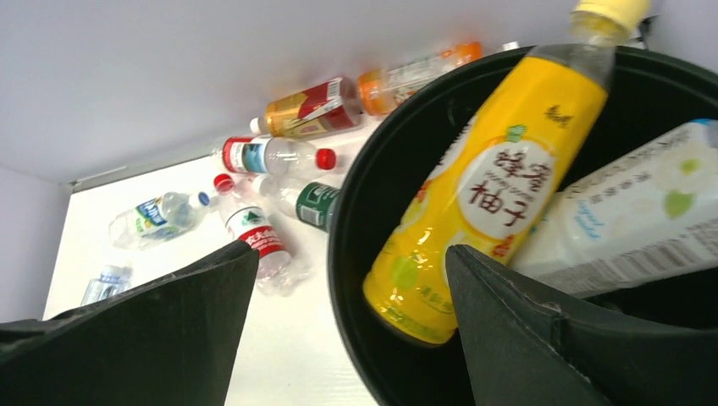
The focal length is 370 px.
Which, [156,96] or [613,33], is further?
[156,96]

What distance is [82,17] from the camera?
1.451 feet

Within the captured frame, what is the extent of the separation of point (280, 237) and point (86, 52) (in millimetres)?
370

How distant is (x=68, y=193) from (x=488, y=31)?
0.99 metres

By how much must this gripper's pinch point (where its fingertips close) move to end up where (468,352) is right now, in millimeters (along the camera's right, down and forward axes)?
(40, 32, -28)

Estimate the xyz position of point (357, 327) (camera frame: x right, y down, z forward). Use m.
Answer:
(0.001, 0.076, 0.220)

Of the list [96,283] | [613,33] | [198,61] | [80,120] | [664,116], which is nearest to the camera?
[613,33]

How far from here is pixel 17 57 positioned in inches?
19.62

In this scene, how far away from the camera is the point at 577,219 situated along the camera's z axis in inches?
7.40

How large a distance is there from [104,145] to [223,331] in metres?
0.77

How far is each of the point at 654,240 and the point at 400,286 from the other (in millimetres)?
124

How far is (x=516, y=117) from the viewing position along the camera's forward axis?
185 mm

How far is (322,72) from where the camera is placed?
1.778 feet

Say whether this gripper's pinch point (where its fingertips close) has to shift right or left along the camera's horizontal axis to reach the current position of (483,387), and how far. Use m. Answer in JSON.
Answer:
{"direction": "right", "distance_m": 0.040}

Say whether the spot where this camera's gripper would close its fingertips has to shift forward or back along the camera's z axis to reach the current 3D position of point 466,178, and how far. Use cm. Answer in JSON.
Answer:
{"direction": "forward", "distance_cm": 4.6}

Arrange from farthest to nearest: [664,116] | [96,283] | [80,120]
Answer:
[96,283] → [80,120] → [664,116]

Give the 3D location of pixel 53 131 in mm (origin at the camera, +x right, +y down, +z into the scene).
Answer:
(-559, -129, 667)

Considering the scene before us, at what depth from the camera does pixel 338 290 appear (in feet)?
0.74

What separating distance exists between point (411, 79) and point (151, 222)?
486 millimetres

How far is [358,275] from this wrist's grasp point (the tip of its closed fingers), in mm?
96

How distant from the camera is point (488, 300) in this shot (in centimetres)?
10.2

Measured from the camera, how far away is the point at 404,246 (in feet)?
0.71

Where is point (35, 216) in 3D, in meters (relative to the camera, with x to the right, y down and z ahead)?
(-0.728, 0.036, 0.821)

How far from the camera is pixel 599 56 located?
179 mm

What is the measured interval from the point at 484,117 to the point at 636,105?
0.306 feet

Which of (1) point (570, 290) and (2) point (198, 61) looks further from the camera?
(2) point (198, 61)

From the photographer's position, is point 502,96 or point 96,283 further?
point 96,283
